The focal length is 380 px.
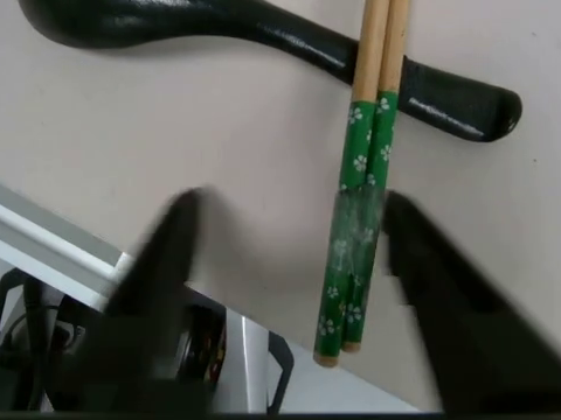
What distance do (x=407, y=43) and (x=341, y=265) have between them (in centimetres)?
6.6

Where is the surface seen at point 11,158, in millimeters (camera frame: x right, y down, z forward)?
(-81, -16, 111)

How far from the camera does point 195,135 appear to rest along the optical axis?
0.358 feet

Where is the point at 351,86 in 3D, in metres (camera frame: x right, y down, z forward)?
(0.020, -0.036, 0.110)

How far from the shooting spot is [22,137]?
0.357 feet

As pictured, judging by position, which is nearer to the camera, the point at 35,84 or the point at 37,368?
the point at 35,84

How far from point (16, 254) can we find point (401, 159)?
1.274 ft

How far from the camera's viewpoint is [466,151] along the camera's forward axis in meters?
0.114

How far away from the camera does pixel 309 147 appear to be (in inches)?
4.37

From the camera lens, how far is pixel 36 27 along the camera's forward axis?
4.05 inches

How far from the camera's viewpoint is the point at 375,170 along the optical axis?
108 millimetres

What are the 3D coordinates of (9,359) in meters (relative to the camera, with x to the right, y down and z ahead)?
(-0.463, 0.258, 0.631)

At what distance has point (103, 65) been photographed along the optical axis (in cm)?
10.6

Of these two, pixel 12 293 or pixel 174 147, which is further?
pixel 12 293

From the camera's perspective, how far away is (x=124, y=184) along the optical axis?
0.364 feet

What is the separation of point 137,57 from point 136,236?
52mm

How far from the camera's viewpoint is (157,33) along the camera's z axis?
0.103 m

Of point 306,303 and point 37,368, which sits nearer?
point 306,303

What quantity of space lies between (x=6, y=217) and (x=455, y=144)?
440mm

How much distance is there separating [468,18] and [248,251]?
0.093m

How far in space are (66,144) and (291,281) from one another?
0.078 metres
